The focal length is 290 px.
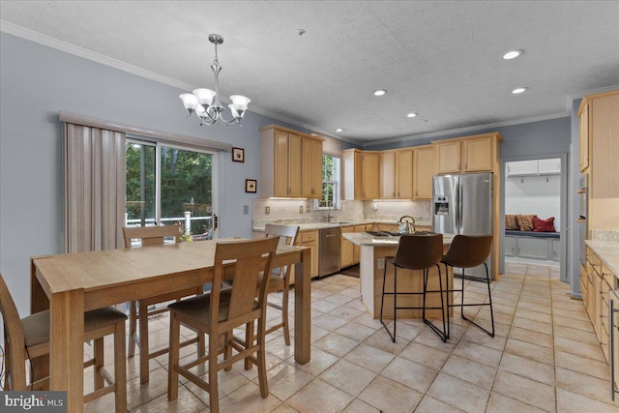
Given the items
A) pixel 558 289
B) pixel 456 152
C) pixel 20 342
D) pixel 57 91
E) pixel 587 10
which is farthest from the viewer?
pixel 456 152

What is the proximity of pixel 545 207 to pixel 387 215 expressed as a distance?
3663mm

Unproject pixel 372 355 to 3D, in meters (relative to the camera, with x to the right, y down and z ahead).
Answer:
(0.52, 1.21, 2.39)

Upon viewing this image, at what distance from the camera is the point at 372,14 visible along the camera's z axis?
2215 millimetres

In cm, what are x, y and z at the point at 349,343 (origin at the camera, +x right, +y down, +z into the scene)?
(35, 121, 259)

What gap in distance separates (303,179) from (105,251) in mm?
3127

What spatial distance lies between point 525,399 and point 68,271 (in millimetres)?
2756

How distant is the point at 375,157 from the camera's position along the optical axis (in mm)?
6254

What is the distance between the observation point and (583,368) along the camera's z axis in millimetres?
2166

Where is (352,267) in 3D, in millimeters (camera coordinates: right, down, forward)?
(830, 1176, 5672)

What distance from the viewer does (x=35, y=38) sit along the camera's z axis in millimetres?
2471

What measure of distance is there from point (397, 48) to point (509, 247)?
572 centimetres

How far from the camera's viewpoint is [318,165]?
5.14 meters

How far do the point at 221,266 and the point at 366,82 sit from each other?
110 inches

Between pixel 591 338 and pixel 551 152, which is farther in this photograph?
pixel 551 152

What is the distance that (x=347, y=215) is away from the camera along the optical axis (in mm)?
6332

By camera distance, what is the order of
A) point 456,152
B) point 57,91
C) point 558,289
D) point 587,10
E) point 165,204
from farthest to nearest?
point 456,152
point 558,289
point 165,204
point 57,91
point 587,10

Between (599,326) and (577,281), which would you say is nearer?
(599,326)

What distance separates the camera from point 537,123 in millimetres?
4742

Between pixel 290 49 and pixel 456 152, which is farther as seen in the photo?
pixel 456 152

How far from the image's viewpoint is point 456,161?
5.07 meters

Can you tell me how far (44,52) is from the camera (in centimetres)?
255

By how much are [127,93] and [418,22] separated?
9.30 ft
